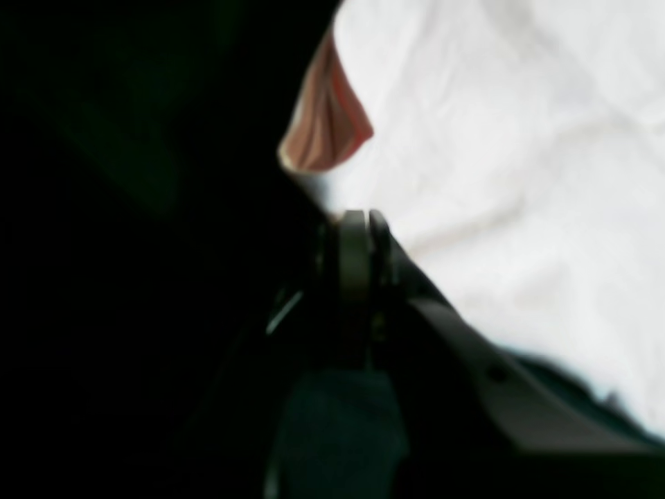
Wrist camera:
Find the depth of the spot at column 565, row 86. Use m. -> 0.163 m
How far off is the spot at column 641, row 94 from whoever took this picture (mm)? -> 175 mm
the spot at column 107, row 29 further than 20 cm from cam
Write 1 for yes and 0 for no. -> 0
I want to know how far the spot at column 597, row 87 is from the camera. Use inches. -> 6.6 in
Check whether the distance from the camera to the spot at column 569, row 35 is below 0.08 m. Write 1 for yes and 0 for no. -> 0
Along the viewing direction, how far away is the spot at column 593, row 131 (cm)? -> 16.8 cm
